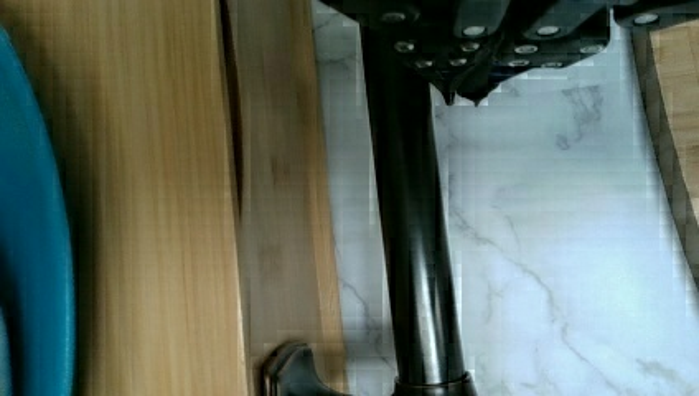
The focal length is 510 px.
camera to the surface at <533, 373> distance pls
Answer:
The surface at <533, 373> appears at a camera distance of 23.5 centimetres.
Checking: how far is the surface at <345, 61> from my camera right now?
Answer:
Judging by eye, the surface at <345, 61> is 25.6 centimetres from the camera.
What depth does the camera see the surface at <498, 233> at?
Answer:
The range from the camera to the surface at <498, 233> is 24.0 centimetres.
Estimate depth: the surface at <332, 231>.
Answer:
From the viewpoint of this photo, the surface at <332, 231> is 24.8 centimetres away.
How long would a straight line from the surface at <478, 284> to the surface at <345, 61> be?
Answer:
The estimated distance from the surface at <345, 61> to the surface at <478, 284> is 12.7 centimetres.
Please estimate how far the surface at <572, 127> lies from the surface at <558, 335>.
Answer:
The straight-line distance between the surface at <572, 127> and the surface at <558, 335> is 9.6 centimetres.
